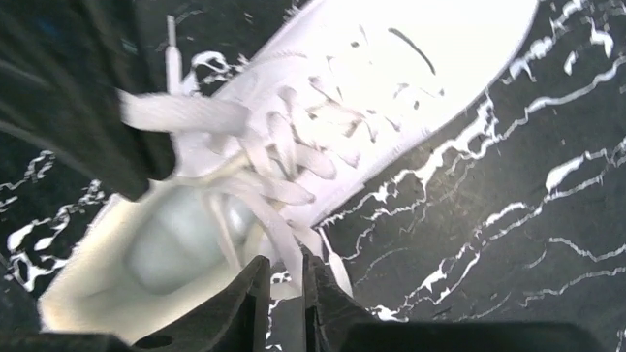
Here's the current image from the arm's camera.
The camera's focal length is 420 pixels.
To line up with the white sneaker, the gripper must shift right.
Counting only the direction the gripper points, the white sneaker is ahead of the jaw tips by 9 cm.
